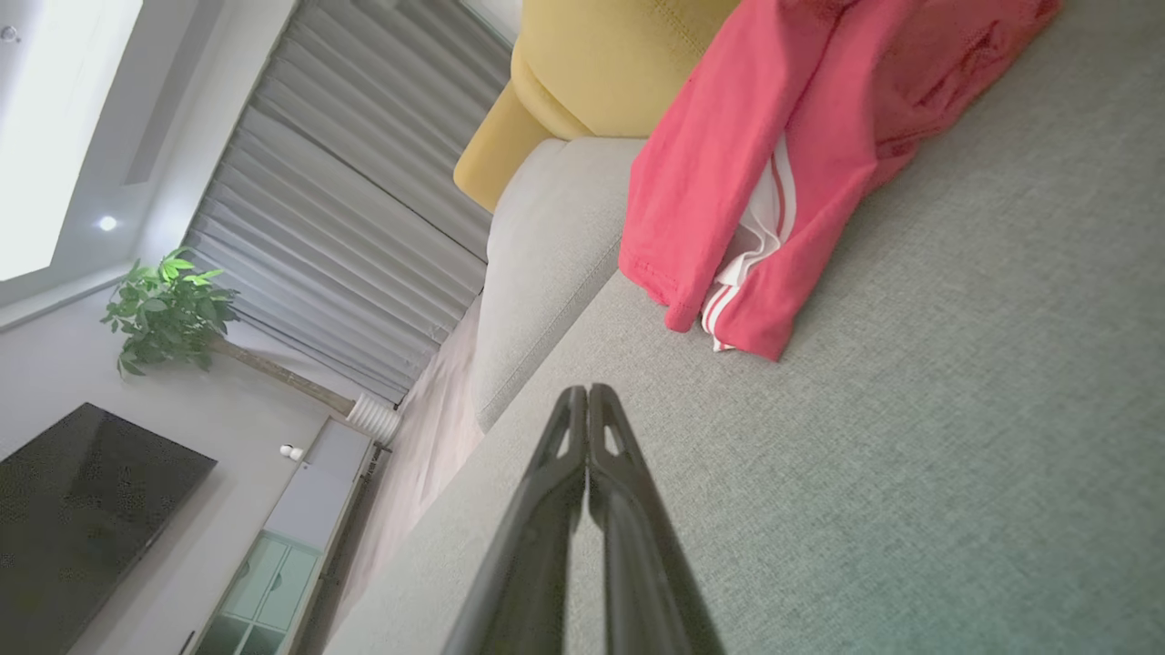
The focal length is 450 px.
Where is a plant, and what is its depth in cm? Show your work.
Pixel: (165, 310)
Edge pixels: (163, 257), (173, 362)
Apparent span = √((173 - 163)² + (362 - 257)²) = 105 px
Physical span ≈ 69.9 cm
Distance = focal length × physical span / apparent span = 450 × 69.9 / 105 = 299.6 cm
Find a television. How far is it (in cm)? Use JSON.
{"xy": [83, 509], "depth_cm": 195.7}
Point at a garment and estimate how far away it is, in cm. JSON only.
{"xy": [774, 155], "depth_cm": 21.1}
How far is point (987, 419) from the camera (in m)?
0.133
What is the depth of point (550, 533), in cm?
6.8
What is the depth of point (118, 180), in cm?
277.6
